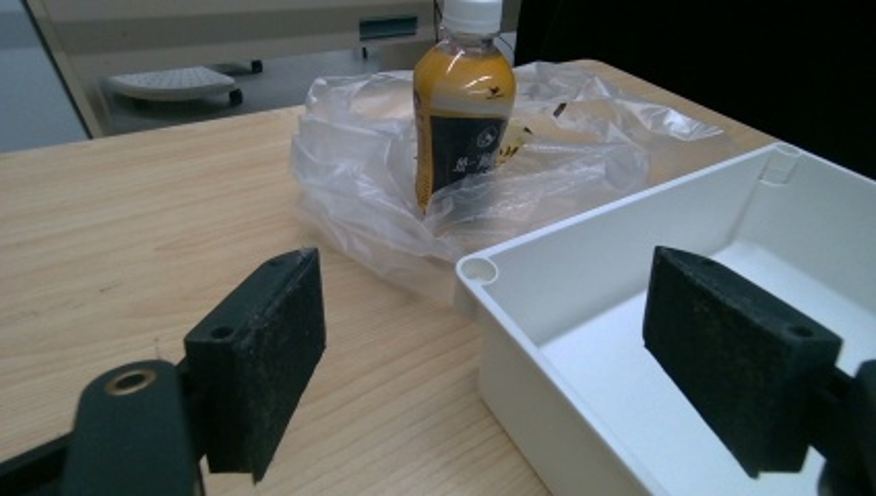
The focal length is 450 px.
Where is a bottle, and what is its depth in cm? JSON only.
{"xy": [463, 114], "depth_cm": 23.9}
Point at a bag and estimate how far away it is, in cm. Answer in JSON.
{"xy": [352, 176], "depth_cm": 24.1}
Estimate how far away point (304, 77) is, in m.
2.038
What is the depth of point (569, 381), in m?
0.250
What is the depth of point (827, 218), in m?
0.312
